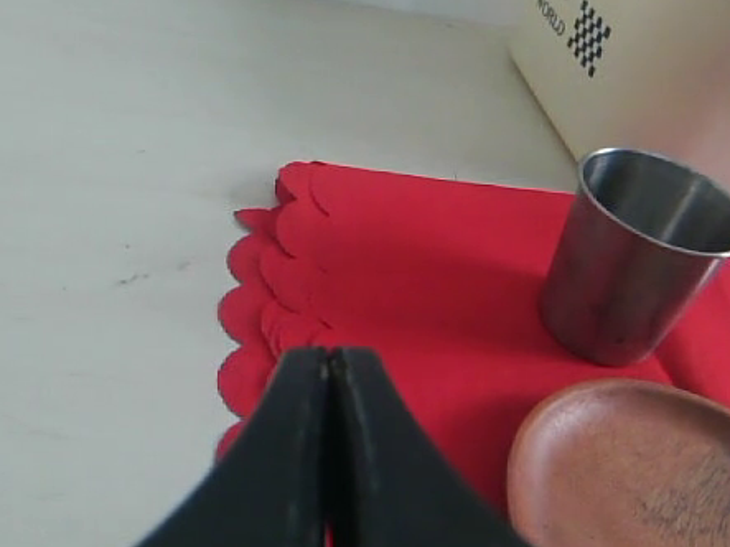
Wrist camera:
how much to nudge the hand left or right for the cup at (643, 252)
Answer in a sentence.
Laterally, the cup at (643, 252) lies away from the gripper tips by 126 millimetres right.
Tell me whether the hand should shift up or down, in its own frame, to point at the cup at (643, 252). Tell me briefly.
The gripper should go down.
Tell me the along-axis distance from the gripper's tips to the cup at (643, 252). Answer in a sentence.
Along where the gripper points, the separation between its tips and the cup at (643, 252) is 198 millimetres.
